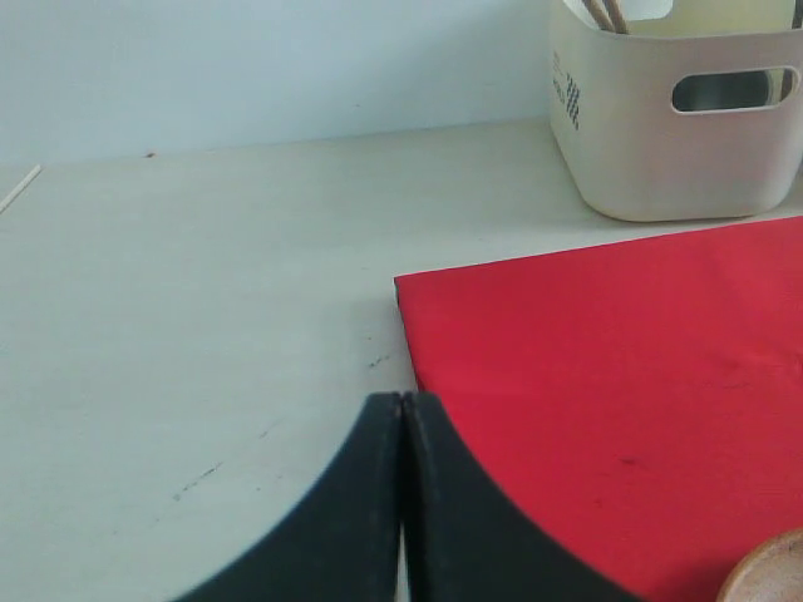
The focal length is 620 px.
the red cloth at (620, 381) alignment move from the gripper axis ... 0.117 meters right / 0.100 meters down.
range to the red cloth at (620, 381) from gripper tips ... 0.246 meters.
